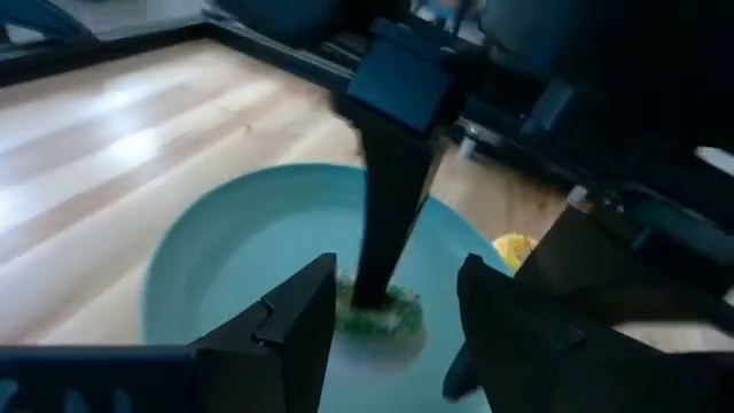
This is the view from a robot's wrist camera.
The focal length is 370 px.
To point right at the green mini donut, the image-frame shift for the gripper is down.
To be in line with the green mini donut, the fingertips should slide 0.5cm left.
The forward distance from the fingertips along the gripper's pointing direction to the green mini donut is 1.0cm.
